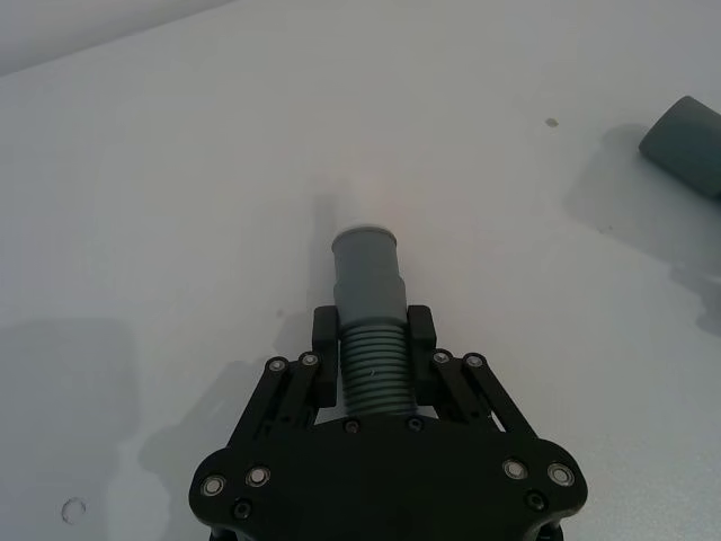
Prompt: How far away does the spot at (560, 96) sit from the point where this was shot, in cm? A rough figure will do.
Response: The camera is 21 cm from the spot at (560, 96).

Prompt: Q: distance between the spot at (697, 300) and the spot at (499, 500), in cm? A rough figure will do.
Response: Straight line: 13 cm.

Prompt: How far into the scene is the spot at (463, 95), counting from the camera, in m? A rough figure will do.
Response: That's 0.20 m.

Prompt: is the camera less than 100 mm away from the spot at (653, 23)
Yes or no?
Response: no

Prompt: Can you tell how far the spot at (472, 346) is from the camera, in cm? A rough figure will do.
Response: That's 15 cm.

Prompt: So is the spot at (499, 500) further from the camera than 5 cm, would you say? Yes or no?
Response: yes

